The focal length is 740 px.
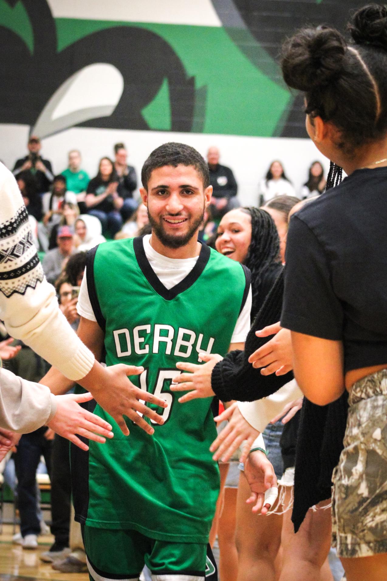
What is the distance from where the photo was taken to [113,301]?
279 centimetres

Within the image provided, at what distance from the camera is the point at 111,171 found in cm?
1323

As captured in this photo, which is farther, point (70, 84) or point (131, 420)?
point (70, 84)

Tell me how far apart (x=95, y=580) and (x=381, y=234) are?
68.6 inches

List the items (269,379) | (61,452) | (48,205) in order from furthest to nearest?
(48,205) > (61,452) > (269,379)

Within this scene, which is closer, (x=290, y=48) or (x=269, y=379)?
(x=290, y=48)

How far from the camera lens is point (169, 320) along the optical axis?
2.73m

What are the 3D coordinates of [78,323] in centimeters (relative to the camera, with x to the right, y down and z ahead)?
(-85, 24, 547)

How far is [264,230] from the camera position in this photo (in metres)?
3.84

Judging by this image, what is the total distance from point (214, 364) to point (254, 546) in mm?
1283

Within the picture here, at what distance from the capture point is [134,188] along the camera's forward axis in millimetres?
13114

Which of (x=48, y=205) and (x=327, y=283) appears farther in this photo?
(x=48, y=205)

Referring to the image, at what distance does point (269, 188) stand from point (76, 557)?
9443mm

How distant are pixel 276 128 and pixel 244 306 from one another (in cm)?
1174

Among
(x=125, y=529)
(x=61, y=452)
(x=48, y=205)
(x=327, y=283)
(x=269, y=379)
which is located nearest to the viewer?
(x=327, y=283)

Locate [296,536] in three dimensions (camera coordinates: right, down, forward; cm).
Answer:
(41, 98, 296)

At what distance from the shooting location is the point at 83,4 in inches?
551

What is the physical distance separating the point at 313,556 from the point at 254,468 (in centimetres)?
53

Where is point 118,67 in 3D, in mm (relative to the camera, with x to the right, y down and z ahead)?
(-1435, -4249, 14111)

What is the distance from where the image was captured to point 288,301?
5.39 feet

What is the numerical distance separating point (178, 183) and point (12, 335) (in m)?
1.19

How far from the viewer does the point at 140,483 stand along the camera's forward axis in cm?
263

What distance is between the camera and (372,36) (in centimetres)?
168
